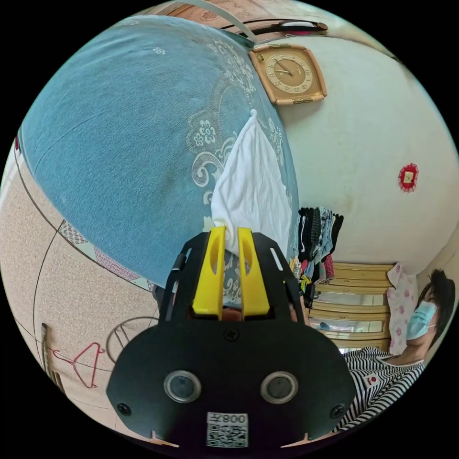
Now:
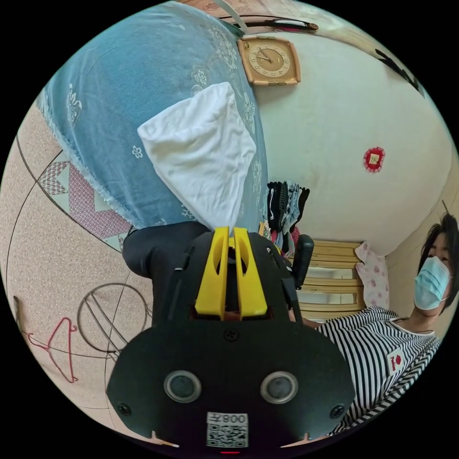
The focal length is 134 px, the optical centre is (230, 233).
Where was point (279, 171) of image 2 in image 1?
[311, 197]
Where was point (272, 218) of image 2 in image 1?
[303, 250]
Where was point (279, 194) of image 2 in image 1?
[311, 223]
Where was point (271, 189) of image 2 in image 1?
[302, 217]
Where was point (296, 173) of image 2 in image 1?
[329, 198]
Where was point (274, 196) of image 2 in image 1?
[306, 225]
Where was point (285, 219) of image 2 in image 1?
[316, 251]
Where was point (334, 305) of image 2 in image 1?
[362, 334]
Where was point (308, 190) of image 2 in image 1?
[341, 217]
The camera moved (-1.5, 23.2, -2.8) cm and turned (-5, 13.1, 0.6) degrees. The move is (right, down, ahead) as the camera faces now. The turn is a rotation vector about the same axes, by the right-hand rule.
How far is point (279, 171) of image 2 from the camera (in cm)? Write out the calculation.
Match in image 1: (311, 197)
Lens distortion: too large to triangulate
Depth by eye ≈ 161.4 cm
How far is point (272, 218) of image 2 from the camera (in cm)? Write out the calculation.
Match in image 1: (303, 250)
Lens distortion: too large to triangulate
Depth by eye ≈ 150.5 cm
